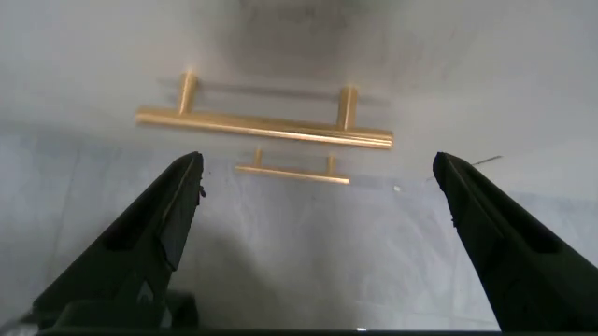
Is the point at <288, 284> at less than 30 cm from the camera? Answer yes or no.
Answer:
No
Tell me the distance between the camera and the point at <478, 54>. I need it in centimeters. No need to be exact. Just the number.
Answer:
14
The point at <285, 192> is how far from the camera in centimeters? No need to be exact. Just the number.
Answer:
60
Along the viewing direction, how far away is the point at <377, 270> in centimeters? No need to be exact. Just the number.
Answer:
57
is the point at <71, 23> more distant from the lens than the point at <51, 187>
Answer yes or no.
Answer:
No
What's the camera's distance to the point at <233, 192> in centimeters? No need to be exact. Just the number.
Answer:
60
